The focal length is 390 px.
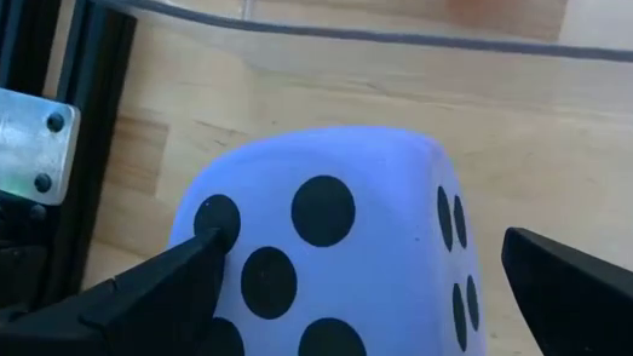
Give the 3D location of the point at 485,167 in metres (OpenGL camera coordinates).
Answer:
(0.071, 0.004, -0.161)

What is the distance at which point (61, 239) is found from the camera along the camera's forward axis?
20.0 centimetres

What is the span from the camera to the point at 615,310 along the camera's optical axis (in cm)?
6.7

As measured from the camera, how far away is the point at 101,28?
201 mm

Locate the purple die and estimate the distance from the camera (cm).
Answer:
(328, 270), 9.1 cm

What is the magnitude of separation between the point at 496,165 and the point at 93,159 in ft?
0.641

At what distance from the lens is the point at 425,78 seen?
0.548 feet

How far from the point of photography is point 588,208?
0.151 meters

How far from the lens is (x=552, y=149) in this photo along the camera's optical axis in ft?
0.505

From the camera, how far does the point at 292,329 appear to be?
0.303 ft

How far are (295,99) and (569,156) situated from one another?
118mm

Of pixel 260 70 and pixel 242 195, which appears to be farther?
pixel 260 70

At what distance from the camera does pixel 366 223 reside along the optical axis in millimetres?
88

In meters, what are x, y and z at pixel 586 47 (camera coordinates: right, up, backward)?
(0.107, 0.052, -0.150)

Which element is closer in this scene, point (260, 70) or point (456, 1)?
point (456, 1)

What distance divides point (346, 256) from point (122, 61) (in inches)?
7.08

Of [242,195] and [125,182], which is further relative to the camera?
[125,182]

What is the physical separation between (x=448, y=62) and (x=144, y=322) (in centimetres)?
14.8
